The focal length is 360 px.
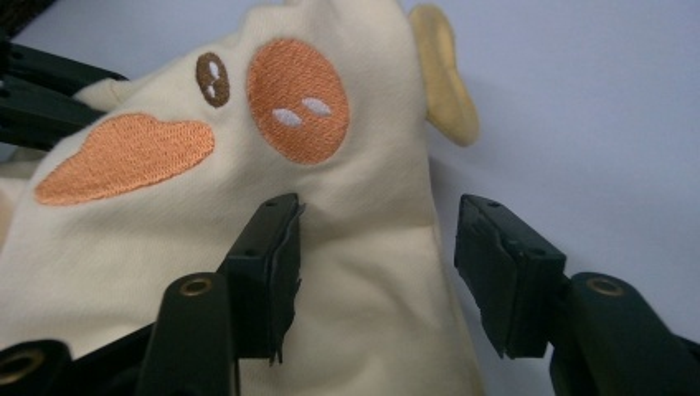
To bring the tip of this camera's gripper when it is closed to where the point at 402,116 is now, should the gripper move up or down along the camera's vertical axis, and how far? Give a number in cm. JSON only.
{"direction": "up", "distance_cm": 3.0}

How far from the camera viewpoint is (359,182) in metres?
0.091

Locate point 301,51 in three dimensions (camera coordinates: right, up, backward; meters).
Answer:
(-0.011, 0.034, -0.083)

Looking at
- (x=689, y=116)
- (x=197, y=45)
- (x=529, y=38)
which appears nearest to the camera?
(x=689, y=116)

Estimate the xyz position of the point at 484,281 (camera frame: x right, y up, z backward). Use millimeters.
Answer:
(31, -19, -82)

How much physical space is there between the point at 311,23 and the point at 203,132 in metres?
0.036

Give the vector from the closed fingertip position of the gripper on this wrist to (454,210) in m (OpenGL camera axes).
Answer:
(0.029, 0.002, -0.017)

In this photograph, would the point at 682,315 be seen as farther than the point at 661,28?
No

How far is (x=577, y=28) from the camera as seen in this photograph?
0.500ft

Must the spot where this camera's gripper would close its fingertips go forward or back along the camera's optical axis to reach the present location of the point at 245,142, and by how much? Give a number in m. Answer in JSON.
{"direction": "back", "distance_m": 0.024}

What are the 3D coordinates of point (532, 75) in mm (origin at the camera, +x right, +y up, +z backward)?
(75, 51, -147)

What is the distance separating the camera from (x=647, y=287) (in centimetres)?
11.0

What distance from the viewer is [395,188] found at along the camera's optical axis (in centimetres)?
9.3

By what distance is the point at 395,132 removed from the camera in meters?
0.095

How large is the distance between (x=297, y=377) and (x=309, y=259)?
0.098ft

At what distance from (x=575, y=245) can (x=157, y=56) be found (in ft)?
0.692

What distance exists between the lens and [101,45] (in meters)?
0.201

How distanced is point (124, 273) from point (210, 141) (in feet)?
0.127

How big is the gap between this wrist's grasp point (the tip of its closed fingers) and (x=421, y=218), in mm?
17

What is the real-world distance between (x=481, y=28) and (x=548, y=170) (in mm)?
75

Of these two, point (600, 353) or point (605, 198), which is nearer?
point (600, 353)

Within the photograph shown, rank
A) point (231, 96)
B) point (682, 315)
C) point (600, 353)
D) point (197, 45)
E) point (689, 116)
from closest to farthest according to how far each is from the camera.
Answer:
point (600, 353)
point (231, 96)
point (682, 315)
point (689, 116)
point (197, 45)

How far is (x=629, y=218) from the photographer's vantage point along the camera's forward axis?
0.119 metres

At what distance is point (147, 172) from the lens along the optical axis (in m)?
0.083

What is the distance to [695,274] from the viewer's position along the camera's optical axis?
0.358 feet

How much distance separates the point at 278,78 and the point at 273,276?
45 millimetres

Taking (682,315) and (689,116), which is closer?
(682,315)
